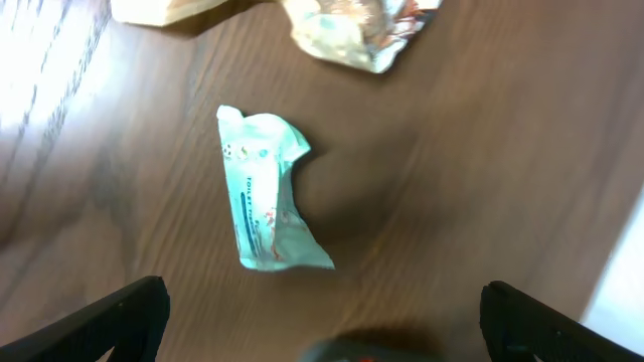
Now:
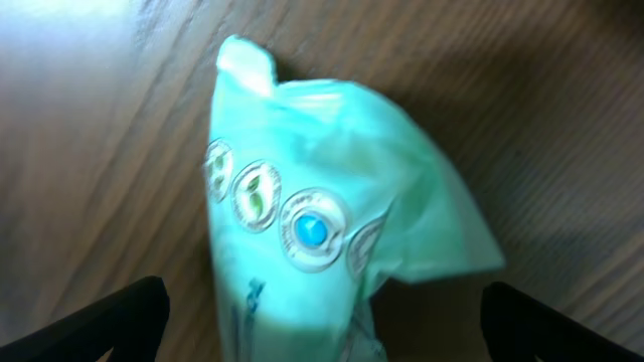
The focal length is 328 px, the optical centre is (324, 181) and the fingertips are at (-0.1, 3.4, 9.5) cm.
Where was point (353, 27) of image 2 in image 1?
[266, 96]
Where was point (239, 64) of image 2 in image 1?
[227, 114]
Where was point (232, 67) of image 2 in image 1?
[224, 116]
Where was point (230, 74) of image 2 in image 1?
[225, 118]
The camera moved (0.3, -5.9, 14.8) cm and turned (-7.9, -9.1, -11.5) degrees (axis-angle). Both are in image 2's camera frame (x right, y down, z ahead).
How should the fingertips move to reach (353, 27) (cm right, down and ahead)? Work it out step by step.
Same point in image 1: (266, 96)
Lens distortion: small, but the parallax is too slight for a reliable depth
Depth ≈ 9.2 cm
Right of the camera = (x − centre x) × depth ÷ focal length = (353 − 324) × 9.2 ÷ 328 = 0.8 cm
Down from the camera = (y − centre y) × depth ÷ focal length = (27 − 181) × 9.2 ÷ 328 = -4.3 cm
From the fingertips = (right, down, depth) − fingertips = (0.8, -4.3, 9.2) − (-0.1, 3.4, 9.5) = (0.9, -7.7, -0.3) cm
Is that point where the fingertips would close? no
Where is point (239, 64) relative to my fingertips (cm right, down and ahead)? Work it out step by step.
Same point in image 1: (227, 114)
Lens distortion: small
With the camera's turn undone = (227, 114) rotated by (7.9, 9.1, 11.5) degrees = (298, 55)
Shift in x = 298 − 239 = 59 px
Pixels from centre = 298 − 324 = -26 px
Depth = (focal length × move right − pixels from centre × move ahead) ÷ shift = (328 × 0.3 − (-26) × 14.8) ÷ 59 = (98.4 − (-384.8)) ÷ 59 = 483.2 ÷ 59 = 8.2 cm
Right of the camera = (x − centre x) × depth ÷ focal length = (239 − 324) × 8.2 ÷ 328 = -2.1 cm
Down from the camera = (y − centre y) × depth ÷ focal length = (64 − 181) × 8.2 ÷ 328 = -2.9 cm
From the fingertips = (right, down, depth) − fingertips = (-2.1, -2.9, 8.2) − (-0.1, 3.4, 9.5) = (-2.0, -6.3, -1.3) cm
Is that point where the fingertips would close? no
